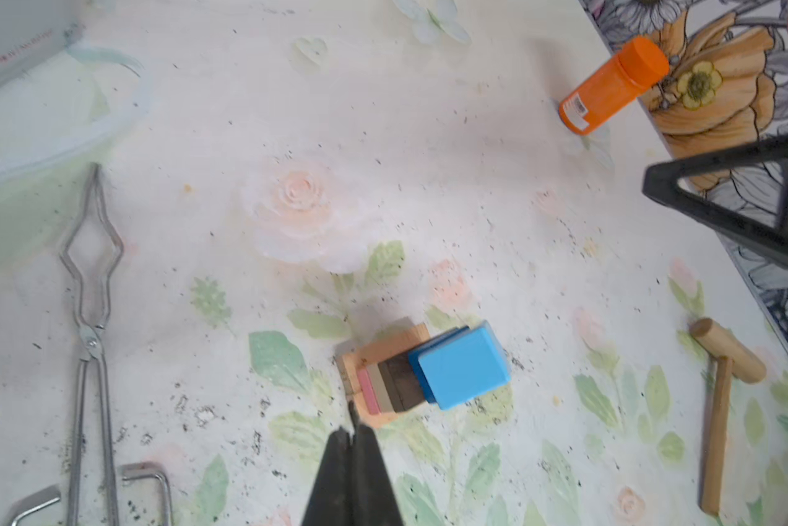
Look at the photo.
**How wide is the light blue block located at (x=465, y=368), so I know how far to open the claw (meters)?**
0.042 m

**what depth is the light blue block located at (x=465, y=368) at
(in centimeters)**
21.5 cm

